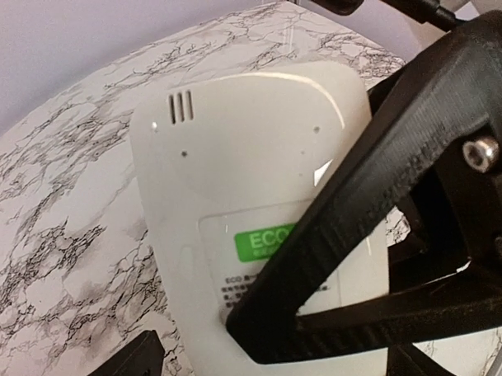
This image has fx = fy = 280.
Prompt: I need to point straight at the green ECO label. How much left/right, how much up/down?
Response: Left: 0.00 meters / up: 0.05 meters

